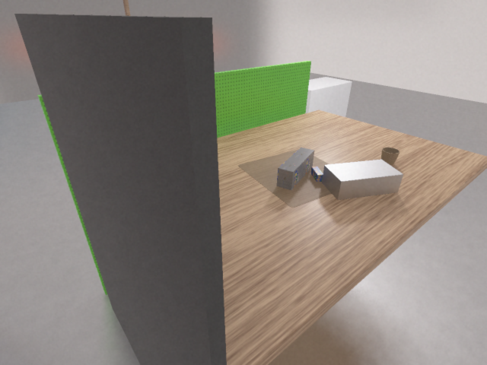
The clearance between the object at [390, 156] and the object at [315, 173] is 24.2 centimetres.
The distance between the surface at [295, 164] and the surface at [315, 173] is 8.1 centimetres.
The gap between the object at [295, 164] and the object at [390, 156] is 23.6 centimetres.
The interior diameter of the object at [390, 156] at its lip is 4.9 centimetres.
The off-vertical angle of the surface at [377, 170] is 90 degrees.
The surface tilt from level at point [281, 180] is 90 degrees.
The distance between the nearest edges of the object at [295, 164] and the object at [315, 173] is 1.2 centimetres.
